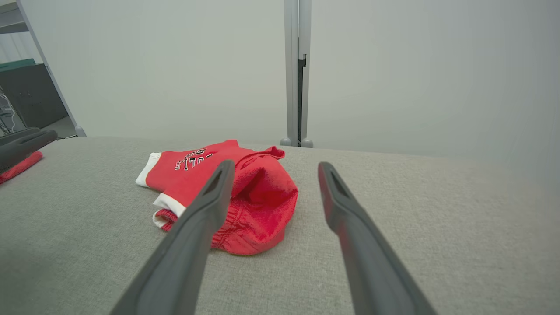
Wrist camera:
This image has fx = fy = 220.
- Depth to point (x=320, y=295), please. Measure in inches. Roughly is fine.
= 7
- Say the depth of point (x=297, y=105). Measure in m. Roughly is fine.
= 0.67
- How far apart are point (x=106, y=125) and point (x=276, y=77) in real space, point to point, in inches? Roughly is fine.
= 31
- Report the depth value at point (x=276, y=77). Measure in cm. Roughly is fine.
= 64
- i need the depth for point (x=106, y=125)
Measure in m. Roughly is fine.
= 0.90
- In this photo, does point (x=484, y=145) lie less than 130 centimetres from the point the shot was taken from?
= Yes.
